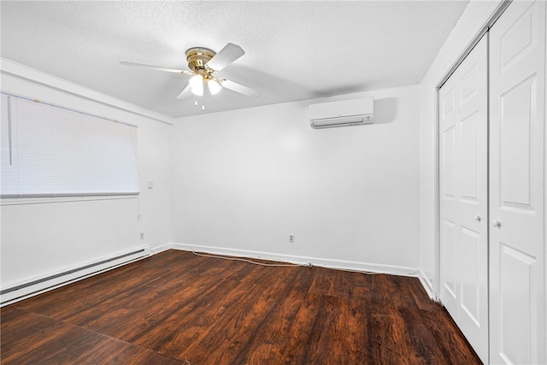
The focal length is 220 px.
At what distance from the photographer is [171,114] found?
379 cm

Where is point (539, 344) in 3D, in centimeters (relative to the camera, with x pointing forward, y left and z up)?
(92, -111, -67)

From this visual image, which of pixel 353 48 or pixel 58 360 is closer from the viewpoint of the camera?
pixel 58 360

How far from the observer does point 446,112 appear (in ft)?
6.27

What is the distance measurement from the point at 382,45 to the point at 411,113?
1.17 m

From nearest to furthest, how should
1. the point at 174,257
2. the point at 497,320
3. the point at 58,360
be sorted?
the point at 497,320 < the point at 58,360 < the point at 174,257

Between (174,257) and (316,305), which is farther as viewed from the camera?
(174,257)

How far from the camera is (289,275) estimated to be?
2.79 m

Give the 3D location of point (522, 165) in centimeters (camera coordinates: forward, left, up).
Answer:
(103, -116, 8)

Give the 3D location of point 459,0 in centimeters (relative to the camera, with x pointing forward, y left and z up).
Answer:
(140, -118, 115)

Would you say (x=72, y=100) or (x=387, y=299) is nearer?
(x=387, y=299)

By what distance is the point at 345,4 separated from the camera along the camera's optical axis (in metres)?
1.44

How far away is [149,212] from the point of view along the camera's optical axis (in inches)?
144

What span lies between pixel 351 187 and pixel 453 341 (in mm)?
1763

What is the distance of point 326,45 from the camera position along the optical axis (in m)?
1.88

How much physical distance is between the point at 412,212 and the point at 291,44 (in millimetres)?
2352

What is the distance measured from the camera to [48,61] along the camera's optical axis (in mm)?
2109

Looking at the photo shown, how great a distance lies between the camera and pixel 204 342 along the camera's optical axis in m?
1.60

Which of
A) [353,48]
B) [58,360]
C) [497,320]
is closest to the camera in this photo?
[497,320]

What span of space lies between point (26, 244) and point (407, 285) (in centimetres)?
410

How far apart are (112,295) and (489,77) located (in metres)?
3.61

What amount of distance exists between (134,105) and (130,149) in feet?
2.17

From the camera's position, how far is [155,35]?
1704 millimetres
